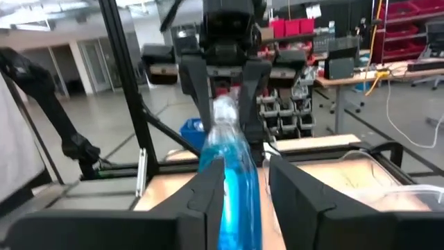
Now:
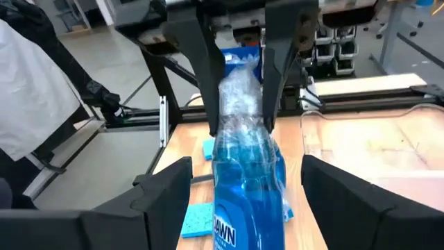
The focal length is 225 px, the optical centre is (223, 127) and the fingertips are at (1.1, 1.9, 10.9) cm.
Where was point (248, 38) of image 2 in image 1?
[223, 84]
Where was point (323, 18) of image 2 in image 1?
[269, 79]
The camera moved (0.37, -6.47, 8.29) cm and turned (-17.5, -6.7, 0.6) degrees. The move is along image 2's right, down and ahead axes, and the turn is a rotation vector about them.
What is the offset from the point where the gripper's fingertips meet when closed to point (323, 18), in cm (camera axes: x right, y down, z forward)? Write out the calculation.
Same point in image 1: (269, 79)
Lens distortion: small
Without the rotation = (269, 79) rotated by (17.5, 6.7, -0.6) degrees = (304, -5)
Disparity in y = -5 − 18 = -23 px
Pixels from centre = -5 − 127 = -132 px
Depth = (focal length × move down − pixels from centre × move ahead) ÷ disparity = (225 × (-6.47) − (-132) × 8.29) ÷ (-23) = (-1455.75 − (-1094.28)) ÷ (-23) = -361.47 ÷ (-23) = 15.7 cm
Right of the camera ≈ 7.1 cm
Down from the camera ≈ -7.7 cm
From the fingertips = (right, down, depth) − fingertips = (7.1, -7.7, 15.7) − (1.1, 1.9, 10.9) = (6.0, -9.6, 4.8) cm
Between the fingers? no
